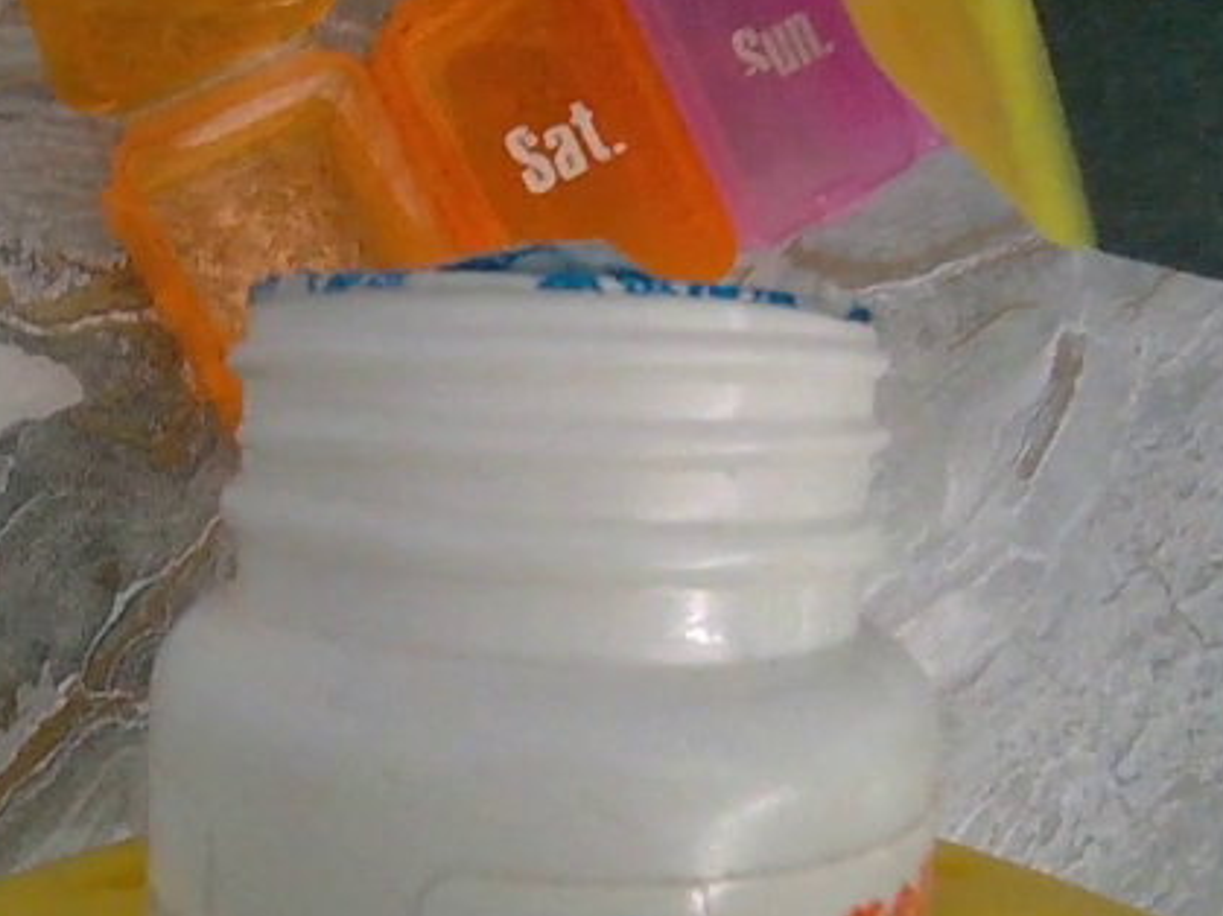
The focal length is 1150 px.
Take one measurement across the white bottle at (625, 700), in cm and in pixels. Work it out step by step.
Physical size: about 4.2 cm
Edges: (153, 700), (935, 700)
Apparent size = 935 - 153 = 782 px
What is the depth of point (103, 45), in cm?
9.7
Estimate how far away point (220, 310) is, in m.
0.113
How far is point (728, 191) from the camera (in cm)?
12.6
